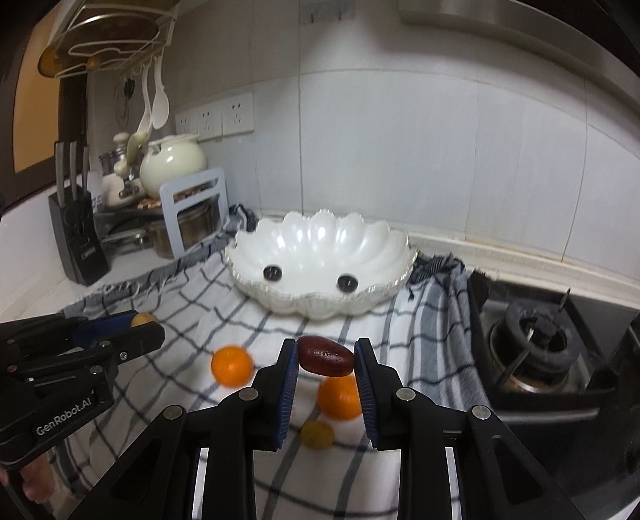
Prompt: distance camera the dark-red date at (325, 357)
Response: around 116 mm

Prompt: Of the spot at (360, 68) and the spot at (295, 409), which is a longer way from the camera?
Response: the spot at (360, 68)

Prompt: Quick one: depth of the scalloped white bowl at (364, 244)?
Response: around 468 mm

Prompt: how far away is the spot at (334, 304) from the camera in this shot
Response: around 270 mm

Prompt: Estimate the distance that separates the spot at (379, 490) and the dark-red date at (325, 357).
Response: around 139 mm

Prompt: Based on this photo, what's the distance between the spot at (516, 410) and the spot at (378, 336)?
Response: around 184 mm

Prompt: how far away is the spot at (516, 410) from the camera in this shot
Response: around 150 mm

